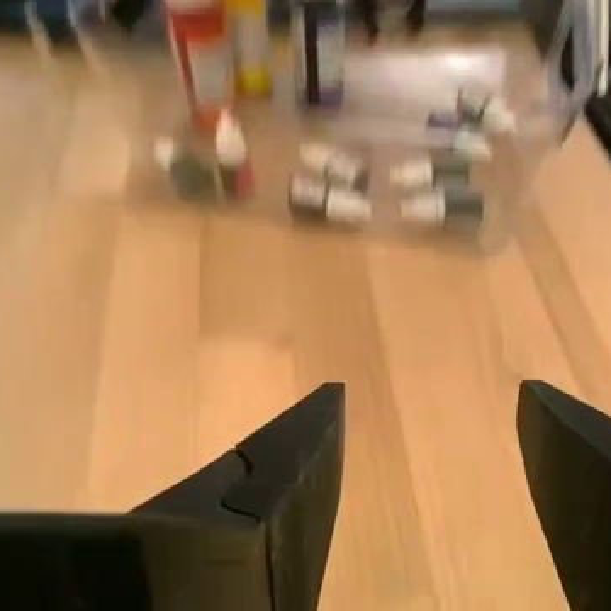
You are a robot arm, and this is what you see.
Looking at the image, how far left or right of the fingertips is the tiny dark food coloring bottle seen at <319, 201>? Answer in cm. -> Left 4.0 cm.
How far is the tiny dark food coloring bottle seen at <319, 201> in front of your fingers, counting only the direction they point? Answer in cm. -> Around 23.6 cm.
